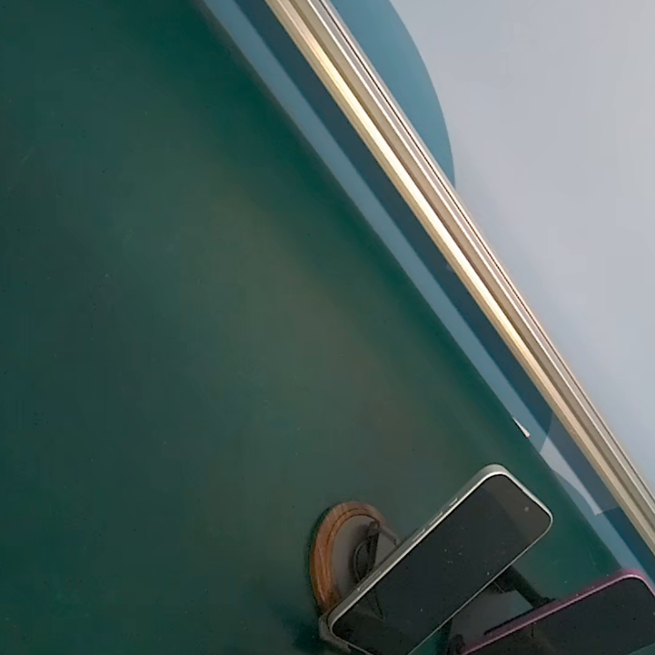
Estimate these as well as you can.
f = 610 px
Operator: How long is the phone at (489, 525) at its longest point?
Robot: It measures roughly 14.5 centimetres.
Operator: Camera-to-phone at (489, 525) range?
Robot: Looks like 35.9 centimetres.
